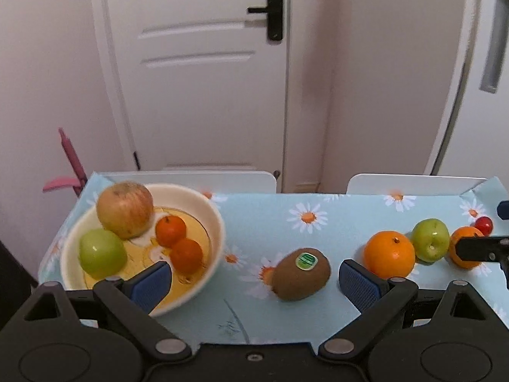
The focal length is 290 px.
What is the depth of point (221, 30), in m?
1.00
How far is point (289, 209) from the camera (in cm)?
38.6
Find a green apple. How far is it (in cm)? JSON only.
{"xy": [429, 235], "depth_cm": 29.1}
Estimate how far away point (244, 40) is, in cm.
102.6
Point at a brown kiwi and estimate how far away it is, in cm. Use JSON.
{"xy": [293, 282], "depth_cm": 26.7}
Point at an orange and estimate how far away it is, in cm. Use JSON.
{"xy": [389, 255], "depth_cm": 27.1}
